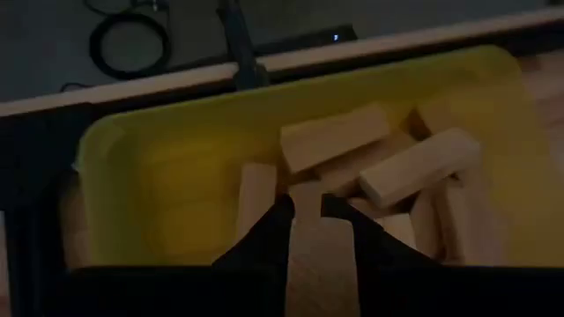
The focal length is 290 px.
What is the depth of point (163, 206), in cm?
19.9
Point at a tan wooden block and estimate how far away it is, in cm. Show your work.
Position in the image: (314, 143)
Opposite edges: (283, 152), (387, 124)
Size in pixels = √((387 − 283)² + (152 − 124)²) = 108 px
Real size ≈ 7.2 cm
Depth = focal length × real size ÷ size in pixels = 290 × 7.2 ÷ 108 = 19.3 cm
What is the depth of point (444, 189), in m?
0.17
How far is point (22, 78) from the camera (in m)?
1.05
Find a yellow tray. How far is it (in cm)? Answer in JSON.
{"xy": [163, 157], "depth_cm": 20.3}
